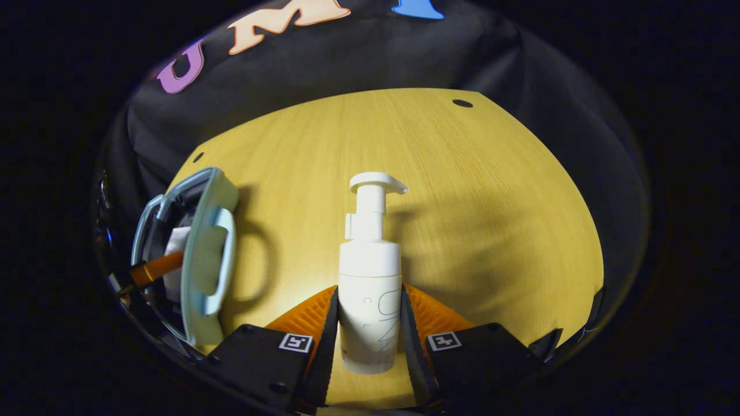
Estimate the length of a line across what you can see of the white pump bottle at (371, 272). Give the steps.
Real size ≈ 4.2 cm
Edges: (339, 271), (401, 274)
Apparent size = √((401 − 339)² + (274 − 271)²) = 62 px
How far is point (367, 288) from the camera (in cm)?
10.9
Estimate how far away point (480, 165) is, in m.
0.243
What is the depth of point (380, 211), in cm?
13.1
